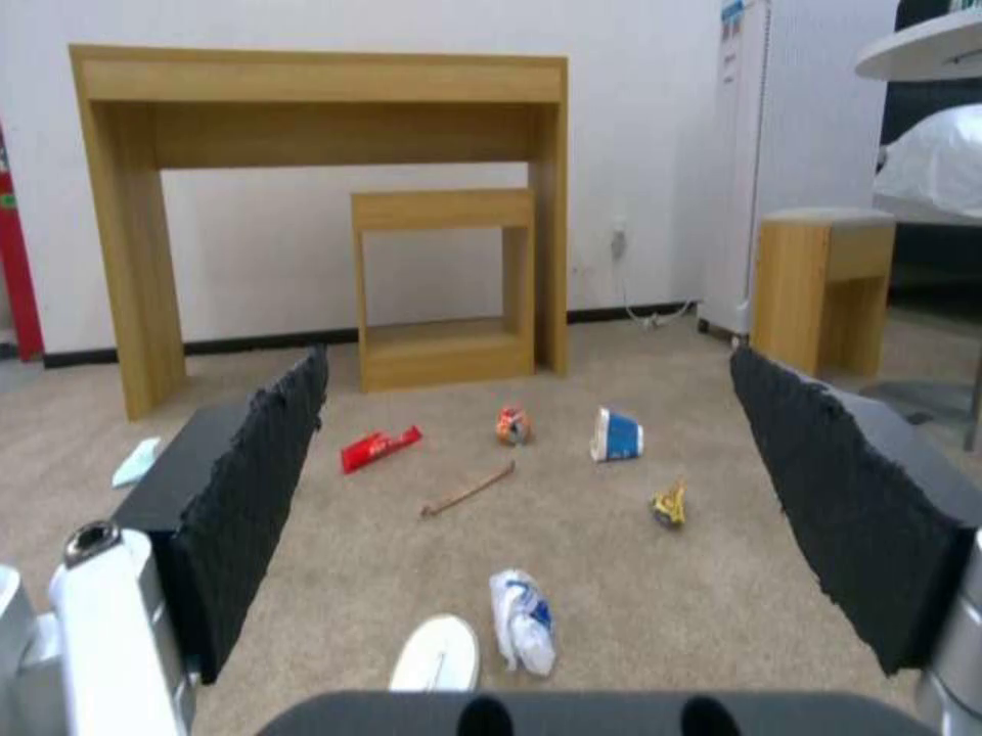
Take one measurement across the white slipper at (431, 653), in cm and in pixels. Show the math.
Physical size ≈ 10.3 cm
Opposite edges: (401, 653), (479, 653)
Size in pixels = 479 - 401 = 78 px
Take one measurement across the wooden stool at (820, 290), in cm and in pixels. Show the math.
Physical size ≈ 41.5 cm
Opposite edges: (755, 286), (886, 296)
Size in pixels = √((886 - 755)² + (296 - 286)²) = 131 px
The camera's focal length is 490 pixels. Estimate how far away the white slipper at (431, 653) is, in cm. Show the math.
Depth = focal length × physical size / size in pixels = 490 × 10.3 / 78 = 64.7 cm
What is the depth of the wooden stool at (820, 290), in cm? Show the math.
Depth = focal length × physical size / size in pixels = 490 × 41.5 / 131 = 155.2 cm
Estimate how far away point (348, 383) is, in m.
1.68
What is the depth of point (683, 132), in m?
2.32
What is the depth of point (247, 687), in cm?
64.1
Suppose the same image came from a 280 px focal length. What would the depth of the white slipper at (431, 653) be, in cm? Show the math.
Depth = focal length × physical size / size in pixels = 280 × 10.3 / 78 = 37.0 cm
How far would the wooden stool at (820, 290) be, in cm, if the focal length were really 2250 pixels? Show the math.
Depth = focal length × physical size / size in pixels = 2250 × 41.5 / 131 = 712.8 cm
